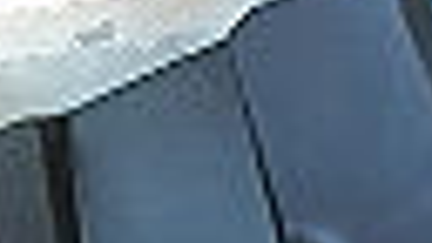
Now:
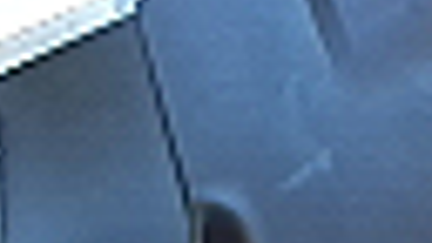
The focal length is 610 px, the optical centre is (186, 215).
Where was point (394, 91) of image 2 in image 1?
out of view
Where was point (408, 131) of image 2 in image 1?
out of view
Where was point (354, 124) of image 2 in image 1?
out of view
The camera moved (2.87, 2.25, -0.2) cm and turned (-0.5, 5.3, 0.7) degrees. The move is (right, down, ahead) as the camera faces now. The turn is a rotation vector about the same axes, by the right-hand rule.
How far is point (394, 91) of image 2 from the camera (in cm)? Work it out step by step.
Match in image 1: out of view, so can't triangulate
Depth ≈ 40.6 cm
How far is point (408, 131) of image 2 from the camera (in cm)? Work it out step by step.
Match in image 1: out of view, so can't triangulate
Depth ≈ 39.9 cm
